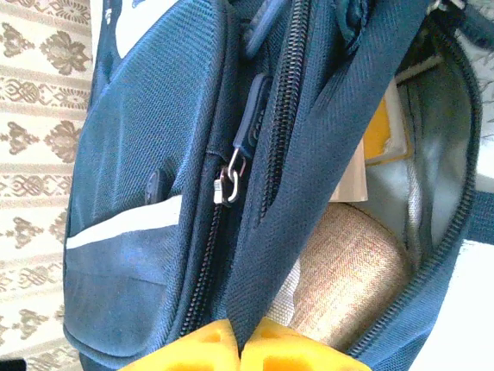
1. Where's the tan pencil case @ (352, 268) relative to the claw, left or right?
I'm going with right.
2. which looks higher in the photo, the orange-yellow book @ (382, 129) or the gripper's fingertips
In the photo, the orange-yellow book @ (382, 129) appears higher than the gripper's fingertips.
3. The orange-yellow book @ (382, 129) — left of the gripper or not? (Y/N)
N
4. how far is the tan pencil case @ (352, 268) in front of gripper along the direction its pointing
3.7 cm forward.
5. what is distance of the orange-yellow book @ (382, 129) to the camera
Its depth is about 16.2 cm.
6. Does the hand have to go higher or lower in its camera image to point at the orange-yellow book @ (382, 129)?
Up.
